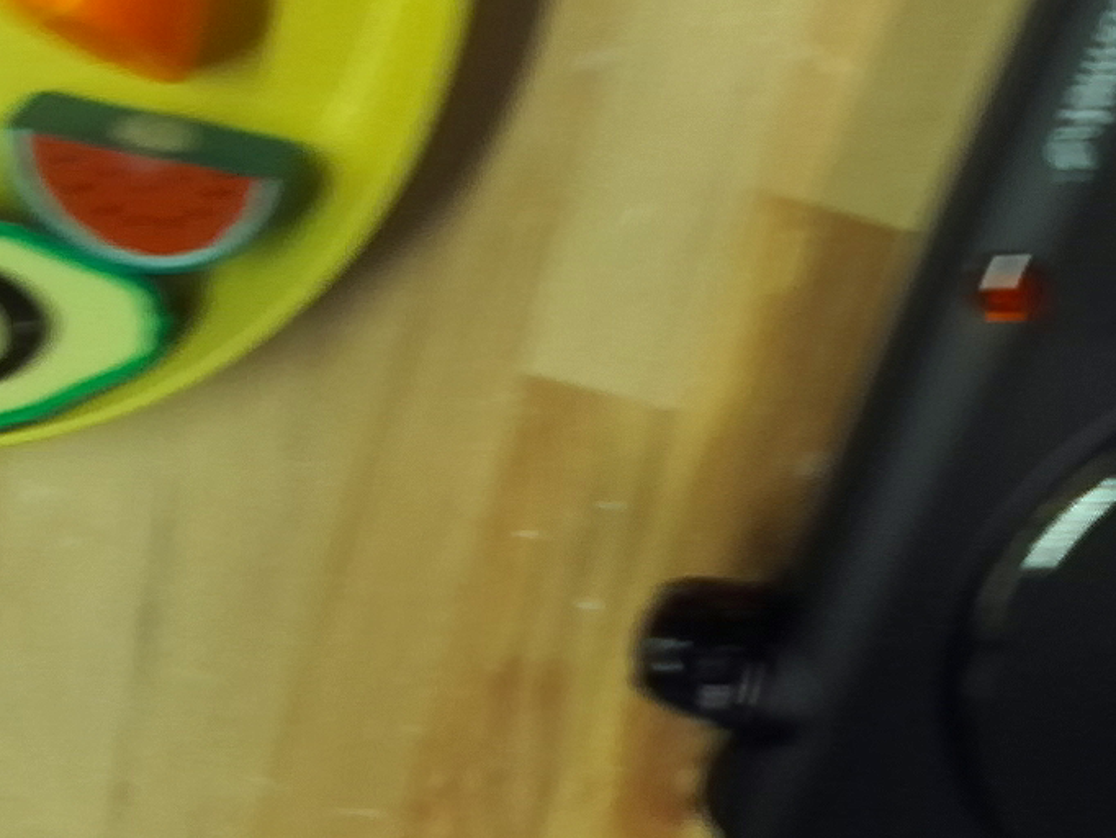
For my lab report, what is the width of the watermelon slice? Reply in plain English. For the watermelon slice, the width is 0.030 metres.
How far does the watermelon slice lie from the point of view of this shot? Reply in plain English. The depth of the watermelon slice is 0.333 metres.
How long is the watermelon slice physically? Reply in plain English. The physical length of the watermelon slice comes to roughly 0.051 metres.
